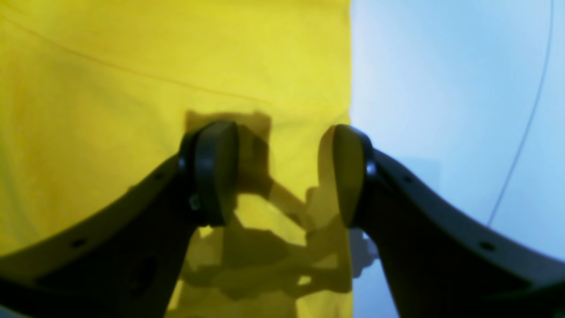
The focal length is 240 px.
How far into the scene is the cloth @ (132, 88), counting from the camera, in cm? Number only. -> 11.2
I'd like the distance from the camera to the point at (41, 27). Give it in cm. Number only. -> 10.5
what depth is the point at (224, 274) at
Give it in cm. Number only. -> 12.7
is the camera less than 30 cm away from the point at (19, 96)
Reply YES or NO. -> YES
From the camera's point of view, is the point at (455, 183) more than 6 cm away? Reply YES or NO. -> YES
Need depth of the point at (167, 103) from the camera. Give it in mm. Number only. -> 115
